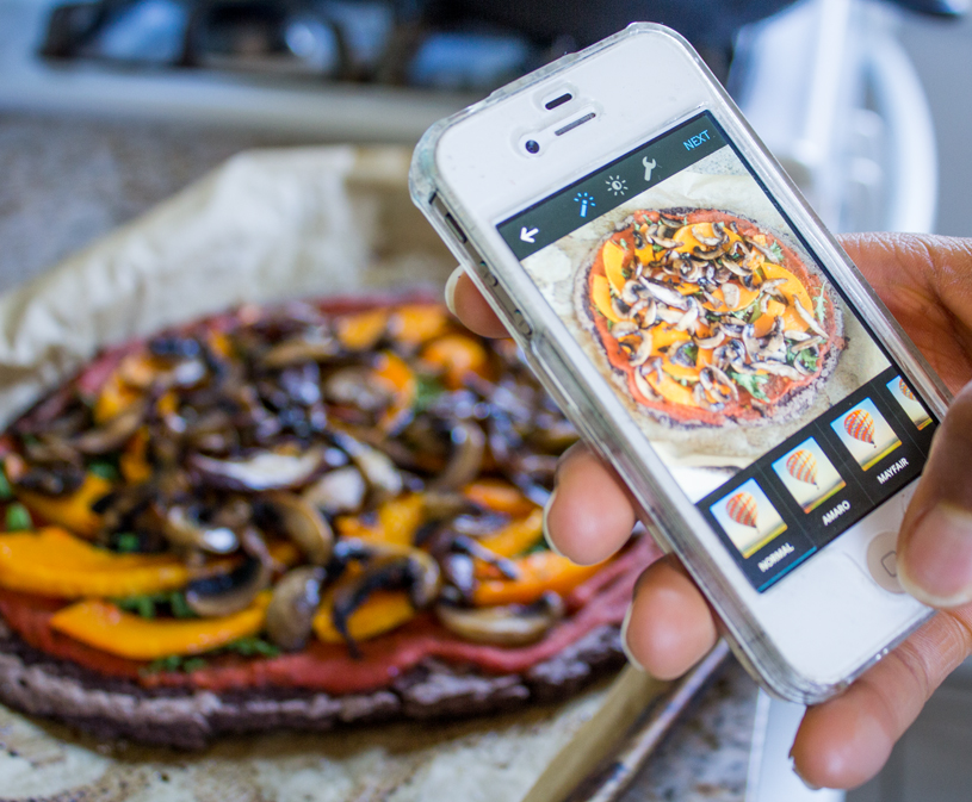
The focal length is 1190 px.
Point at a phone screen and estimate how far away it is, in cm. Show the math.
Pixel: (728, 346)
Edge pixels: (599, 171), (856, 517)
Span in the image = sqrt((856 - 599)^2 + (517 - 171)^2) = 431 px
True span: about 7.5 cm
Distance from the camera = focal length * true span / span in the image = 1190 * 7.5 / 431 = 20.7 cm
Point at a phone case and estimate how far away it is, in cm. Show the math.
Pixel: (596, 414)
Edge pixels: (511, 85), (844, 685)
Span in the image = sqrt((844 - 511)^2 + (685 - 85)^2) = 686 px
True span: about 11.6 cm
Distance from the camera = focal length * true span / span in the image = 1190 * 11.6 / 686 = 20.1 cm
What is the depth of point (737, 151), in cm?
21.8
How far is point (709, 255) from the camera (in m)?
0.210
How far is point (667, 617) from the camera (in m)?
0.205
